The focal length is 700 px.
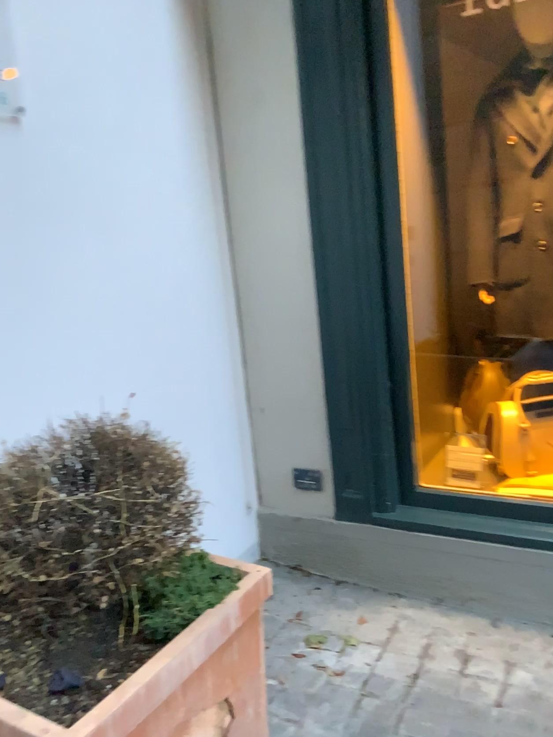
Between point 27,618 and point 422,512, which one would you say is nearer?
point 27,618

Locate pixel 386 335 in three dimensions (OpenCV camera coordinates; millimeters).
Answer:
(355, -108, 2250)

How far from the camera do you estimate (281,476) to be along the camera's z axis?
251cm

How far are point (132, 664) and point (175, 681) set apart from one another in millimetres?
106

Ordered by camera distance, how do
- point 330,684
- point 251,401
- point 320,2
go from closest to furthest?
point 330,684 < point 320,2 < point 251,401

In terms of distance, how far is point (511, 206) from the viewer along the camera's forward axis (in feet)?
8.04

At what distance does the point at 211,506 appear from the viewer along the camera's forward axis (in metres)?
2.41

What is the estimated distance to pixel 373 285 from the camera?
7.34 feet

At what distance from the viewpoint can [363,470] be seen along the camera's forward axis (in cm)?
238

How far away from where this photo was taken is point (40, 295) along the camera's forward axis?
171 centimetres

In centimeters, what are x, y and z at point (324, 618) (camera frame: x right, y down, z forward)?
(15, 79, 220)

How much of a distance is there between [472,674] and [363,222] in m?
1.35

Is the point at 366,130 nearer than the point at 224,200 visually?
Yes

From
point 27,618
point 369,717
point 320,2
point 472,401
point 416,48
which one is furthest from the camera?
point 416,48

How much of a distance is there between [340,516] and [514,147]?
55.6 inches

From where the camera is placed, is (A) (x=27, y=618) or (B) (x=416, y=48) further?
(B) (x=416, y=48)

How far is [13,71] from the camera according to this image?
1617mm

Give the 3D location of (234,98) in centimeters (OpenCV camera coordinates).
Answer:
(-14, -89, 228)

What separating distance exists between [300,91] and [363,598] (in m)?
1.64

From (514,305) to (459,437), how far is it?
56 cm

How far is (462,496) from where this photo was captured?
225cm

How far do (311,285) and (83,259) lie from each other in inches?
31.0

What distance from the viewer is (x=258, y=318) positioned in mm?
2439
